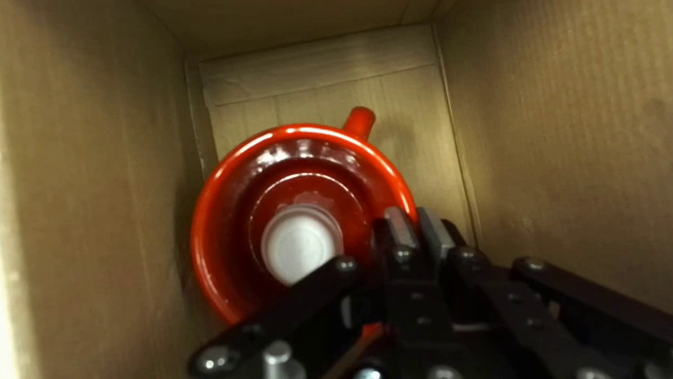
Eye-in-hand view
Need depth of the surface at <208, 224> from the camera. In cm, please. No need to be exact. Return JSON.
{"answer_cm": 16}
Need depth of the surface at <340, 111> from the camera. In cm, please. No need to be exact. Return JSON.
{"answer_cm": 25}
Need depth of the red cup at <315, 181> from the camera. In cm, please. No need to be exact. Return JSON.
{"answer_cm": 18}
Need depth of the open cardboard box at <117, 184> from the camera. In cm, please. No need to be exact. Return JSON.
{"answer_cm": 14}
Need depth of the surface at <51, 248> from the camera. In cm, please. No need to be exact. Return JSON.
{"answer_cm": 11}
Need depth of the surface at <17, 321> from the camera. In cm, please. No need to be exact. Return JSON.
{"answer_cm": 9}
